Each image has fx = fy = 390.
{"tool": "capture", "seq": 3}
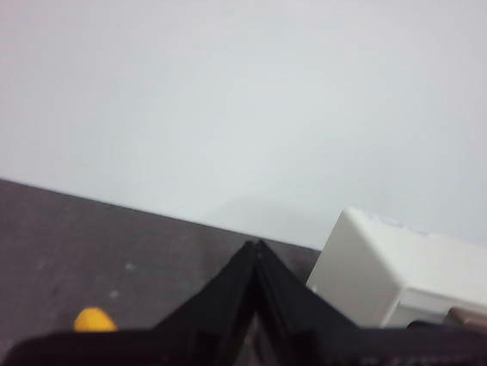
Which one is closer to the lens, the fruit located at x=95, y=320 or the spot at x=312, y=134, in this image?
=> Between the fruit located at x=95, y=320 and the spot at x=312, y=134, the one more in the foreground is the fruit located at x=95, y=320.
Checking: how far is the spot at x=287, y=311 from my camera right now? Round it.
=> The spot at x=287, y=311 is at a depth of 8 cm.
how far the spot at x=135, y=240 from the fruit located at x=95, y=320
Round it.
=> The actual distance between the spot at x=135, y=240 and the fruit located at x=95, y=320 is close to 25 cm.
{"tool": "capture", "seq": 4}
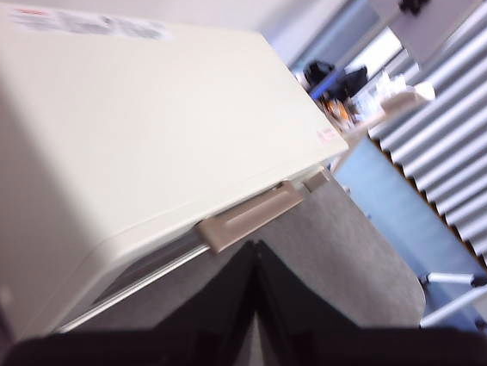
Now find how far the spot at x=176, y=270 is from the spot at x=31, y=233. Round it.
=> As the crow flies, the spot at x=31, y=233 to the spot at x=176, y=270 is 25 cm.
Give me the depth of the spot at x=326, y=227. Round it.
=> The estimated depth of the spot at x=326, y=227 from the camera is 73 cm.
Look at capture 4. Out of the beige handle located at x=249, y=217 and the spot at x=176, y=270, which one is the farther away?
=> When the beige handle located at x=249, y=217 and the spot at x=176, y=270 are compared by camera distance, the farther is the spot at x=176, y=270.
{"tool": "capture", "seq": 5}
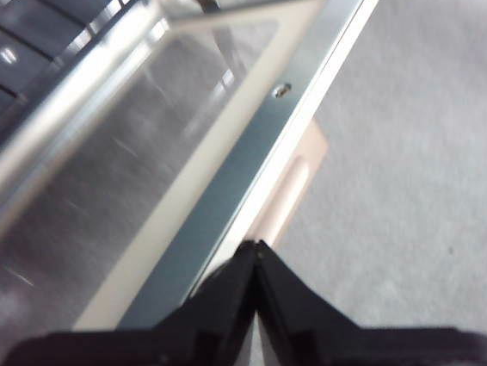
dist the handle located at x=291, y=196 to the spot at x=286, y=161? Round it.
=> As the crow flies, the handle located at x=291, y=196 to the spot at x=286, y=161 is 3 cm.
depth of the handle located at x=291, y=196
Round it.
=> The handle located at x=291, y=196 sits 15 cm from the camera.
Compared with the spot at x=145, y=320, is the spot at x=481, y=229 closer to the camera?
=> Nope
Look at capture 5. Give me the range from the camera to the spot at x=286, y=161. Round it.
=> Seen from the camera, the spot at x=286, y=161 lies at a depth of 13 cm.
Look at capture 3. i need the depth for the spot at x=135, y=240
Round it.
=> Measured from the camera, the spot at x=135, y=240 is 72 cm away.
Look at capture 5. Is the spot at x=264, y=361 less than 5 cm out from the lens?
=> Nope
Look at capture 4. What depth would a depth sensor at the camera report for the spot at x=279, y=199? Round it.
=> Looking through the camera, the spot at x=279, y=199 is about 36 cm away.
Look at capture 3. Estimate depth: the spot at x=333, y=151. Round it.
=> From the lens, the spot at x=333, y=151 is about 82 cm away.
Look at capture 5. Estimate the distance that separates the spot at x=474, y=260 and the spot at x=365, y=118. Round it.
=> The Euclidean distance from the spot at x=474, y=260 to the spot at x=365, y=118 measures 14 cm.
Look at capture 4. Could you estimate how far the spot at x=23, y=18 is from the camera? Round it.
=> The distance from the camera to the spot at x=23, y=18 is 29 cm.
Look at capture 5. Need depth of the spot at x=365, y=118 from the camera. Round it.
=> The spot at x=365, y=118 sits 32 cm from the camera.
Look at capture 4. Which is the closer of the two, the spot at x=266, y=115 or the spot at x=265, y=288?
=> Of the spot at x=265, y=288 and the spot at x=266, y=115, the one nearer the lens is the spot at x=265, y=288.
